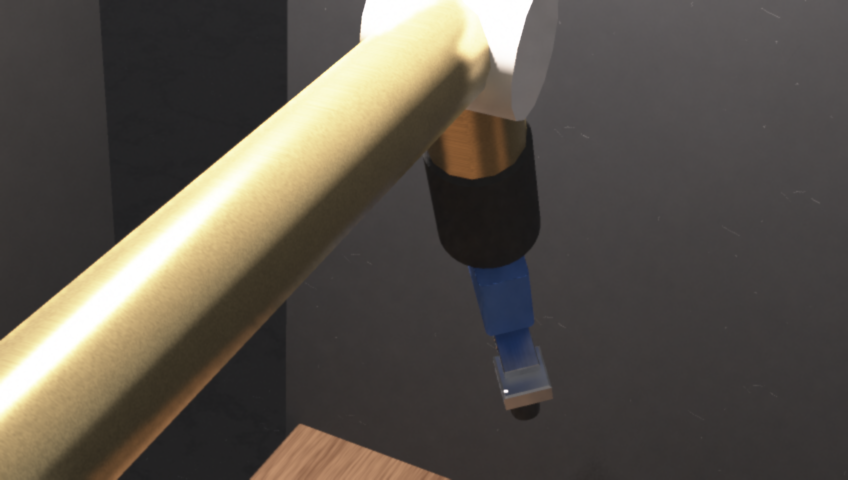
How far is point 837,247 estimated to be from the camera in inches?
35.47

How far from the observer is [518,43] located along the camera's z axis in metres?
0.613

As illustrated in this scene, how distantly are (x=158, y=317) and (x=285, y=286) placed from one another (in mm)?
64

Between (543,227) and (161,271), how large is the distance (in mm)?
578

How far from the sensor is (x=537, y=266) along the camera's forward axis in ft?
3.284

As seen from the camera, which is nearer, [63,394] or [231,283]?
[63,394]

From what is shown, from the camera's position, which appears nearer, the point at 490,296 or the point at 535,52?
the point at 535,52

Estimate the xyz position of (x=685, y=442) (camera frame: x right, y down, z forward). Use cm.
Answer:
(16.2, 12.6, 101.6)

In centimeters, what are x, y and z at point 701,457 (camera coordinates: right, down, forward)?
(17.2, 13.5, 101.6)

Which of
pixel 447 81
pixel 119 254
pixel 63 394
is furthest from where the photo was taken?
pixel 447 81

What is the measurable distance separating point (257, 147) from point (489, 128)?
0.192 metres

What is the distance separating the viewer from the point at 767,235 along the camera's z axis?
0.917 metres

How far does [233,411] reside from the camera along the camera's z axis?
84.88 inches

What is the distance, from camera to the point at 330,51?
3.256 ft

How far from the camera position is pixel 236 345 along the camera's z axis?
446mm

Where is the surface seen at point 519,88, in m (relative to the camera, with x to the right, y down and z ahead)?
(0.037, -0.058, 0.631)

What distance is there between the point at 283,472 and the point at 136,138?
168.3 cm

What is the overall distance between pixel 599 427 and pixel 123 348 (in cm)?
67.7

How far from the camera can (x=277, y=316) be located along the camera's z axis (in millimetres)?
2335

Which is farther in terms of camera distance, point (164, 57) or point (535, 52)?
point (164, 57)

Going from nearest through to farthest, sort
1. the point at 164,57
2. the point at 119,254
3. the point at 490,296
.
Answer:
the point at 119,254 < the point at 490,296 < the point at 164,57

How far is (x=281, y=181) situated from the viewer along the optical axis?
0.479 metres

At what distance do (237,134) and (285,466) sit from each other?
167.7 centimetres
